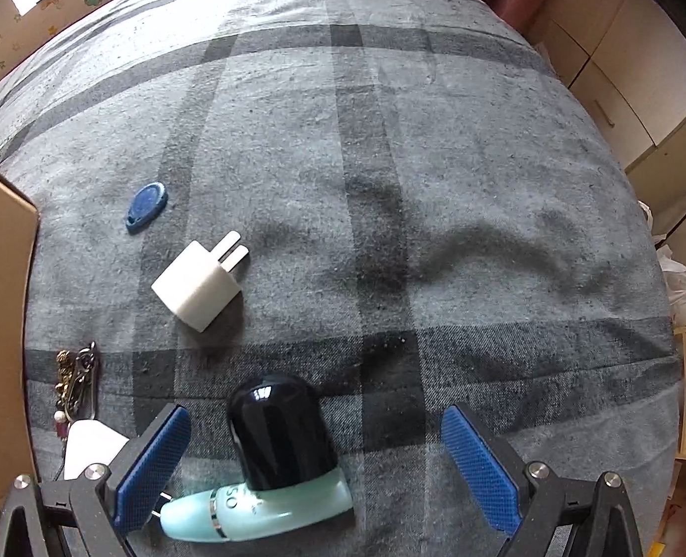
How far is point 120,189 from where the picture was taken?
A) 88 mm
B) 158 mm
B
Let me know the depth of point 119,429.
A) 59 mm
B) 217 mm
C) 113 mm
C
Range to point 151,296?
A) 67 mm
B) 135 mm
B
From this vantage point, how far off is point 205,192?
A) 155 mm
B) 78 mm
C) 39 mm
A
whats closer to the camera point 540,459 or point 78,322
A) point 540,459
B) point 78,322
A
